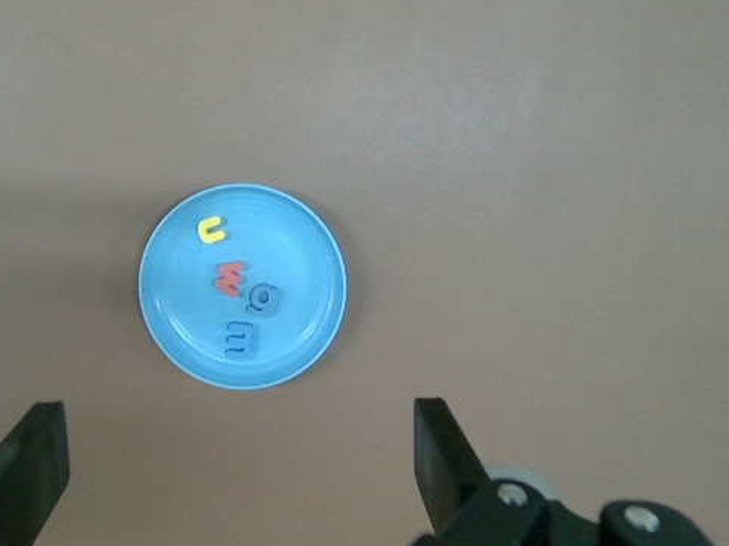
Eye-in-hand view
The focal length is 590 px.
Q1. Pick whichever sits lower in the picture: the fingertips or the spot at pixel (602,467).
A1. In the picture, the spot at pixel (602,467) appears lower than the fingertips.

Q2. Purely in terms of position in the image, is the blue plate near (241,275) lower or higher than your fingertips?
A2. The blue plate near (241,275) is higher in the image.

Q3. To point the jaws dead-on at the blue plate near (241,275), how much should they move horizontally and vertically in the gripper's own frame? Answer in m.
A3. You'd move 0.024 m left and 0.068 m down.

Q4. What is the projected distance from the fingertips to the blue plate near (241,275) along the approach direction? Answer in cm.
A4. 40.8 cm in the pointing direction.

